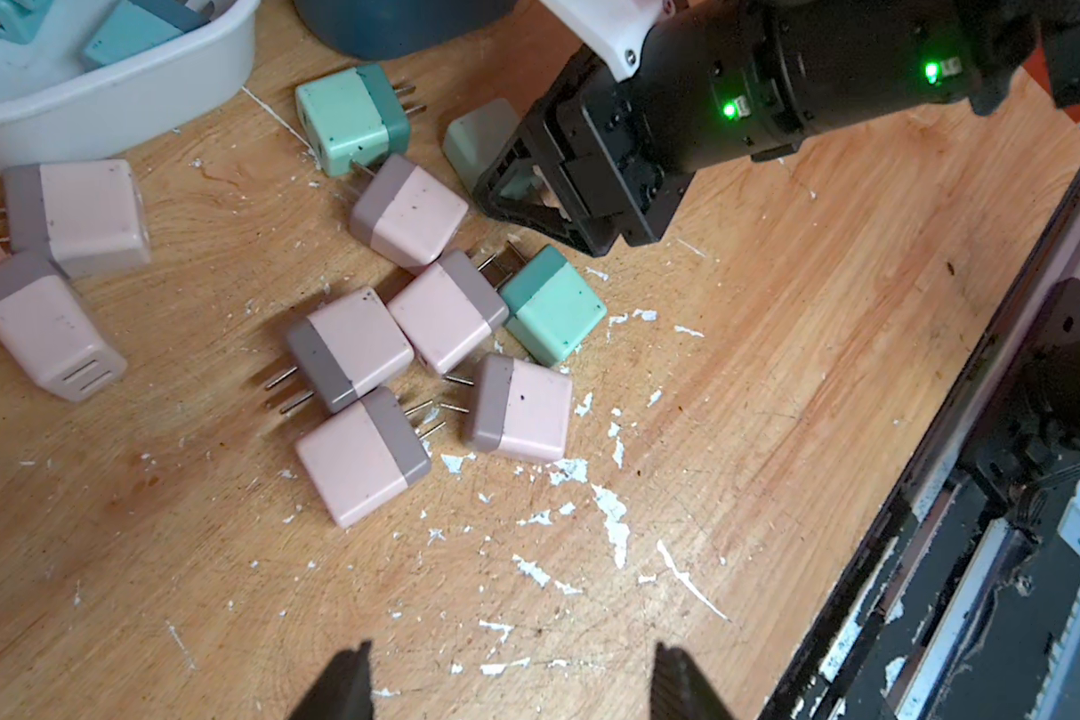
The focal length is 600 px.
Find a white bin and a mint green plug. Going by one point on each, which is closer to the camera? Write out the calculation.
White bin: at (34, 118), depth ≈ 22.3 cm
Mint green plug: at (556, 307), depth ≈ 29.5 cm
Comparison: 22.3 < 29.5
Closer to the camera: white bin
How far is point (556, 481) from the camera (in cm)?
29.7
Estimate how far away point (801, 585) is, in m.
0.32
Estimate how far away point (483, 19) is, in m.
0.35
